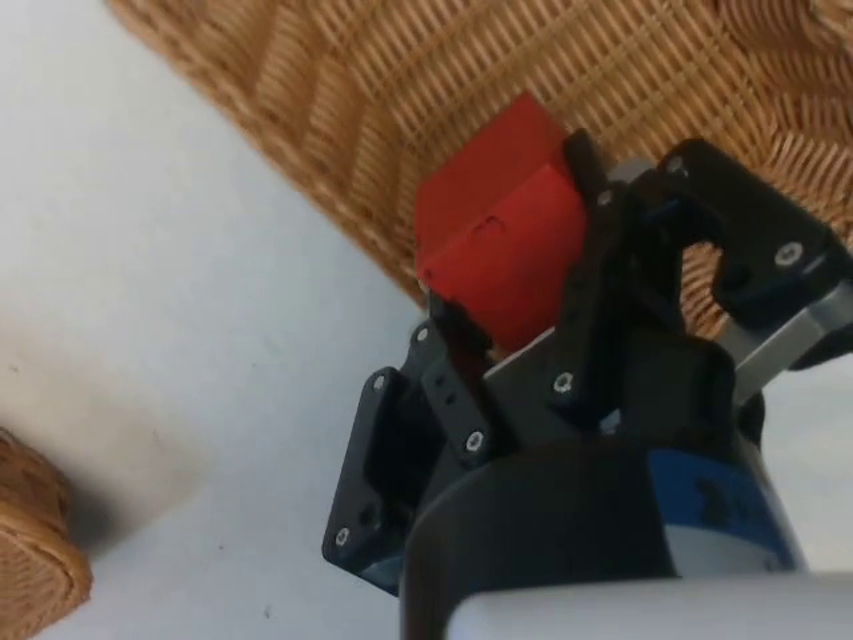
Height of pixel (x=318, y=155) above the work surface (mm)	59
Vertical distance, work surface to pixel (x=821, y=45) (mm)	50
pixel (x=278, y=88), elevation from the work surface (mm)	49
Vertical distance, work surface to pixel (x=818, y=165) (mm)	31
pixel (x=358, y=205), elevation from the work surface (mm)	60
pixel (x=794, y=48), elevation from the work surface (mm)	37
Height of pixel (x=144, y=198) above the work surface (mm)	0
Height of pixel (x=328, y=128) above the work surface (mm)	45
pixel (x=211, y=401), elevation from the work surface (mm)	0
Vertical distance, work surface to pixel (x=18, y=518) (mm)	64
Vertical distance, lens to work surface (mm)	335
